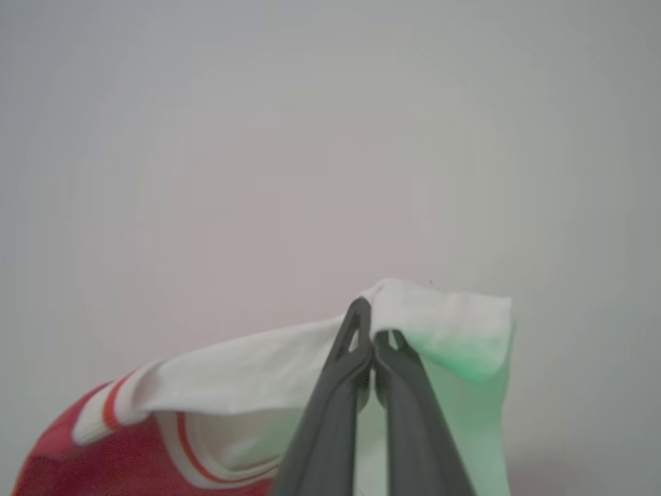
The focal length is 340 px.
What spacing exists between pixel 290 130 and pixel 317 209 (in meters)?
0.078

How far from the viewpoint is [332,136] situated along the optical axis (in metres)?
0.319

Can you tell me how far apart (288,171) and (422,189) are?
126mm

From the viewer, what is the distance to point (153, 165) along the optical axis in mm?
341

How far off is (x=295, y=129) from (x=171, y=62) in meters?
0.141

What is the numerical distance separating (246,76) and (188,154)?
93 mm

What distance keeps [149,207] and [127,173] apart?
0.127 ft

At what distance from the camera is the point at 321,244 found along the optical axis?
318 millimetres

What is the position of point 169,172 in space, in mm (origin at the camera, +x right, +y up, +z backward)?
(-152, 72, -338)

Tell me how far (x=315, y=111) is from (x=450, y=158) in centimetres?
13.4

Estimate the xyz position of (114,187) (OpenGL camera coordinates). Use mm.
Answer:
(-207, 58, -345)

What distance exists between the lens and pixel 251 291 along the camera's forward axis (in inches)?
12.86

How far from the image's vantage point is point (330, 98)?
0.321 metres

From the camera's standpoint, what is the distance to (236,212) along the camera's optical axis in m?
0.330

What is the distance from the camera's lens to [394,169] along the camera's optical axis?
311 millimetres

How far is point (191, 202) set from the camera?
13.20 inches

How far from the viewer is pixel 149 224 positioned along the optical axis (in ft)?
1.118

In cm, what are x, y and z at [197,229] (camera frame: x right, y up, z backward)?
(-12.4, 1.7, -33.4)
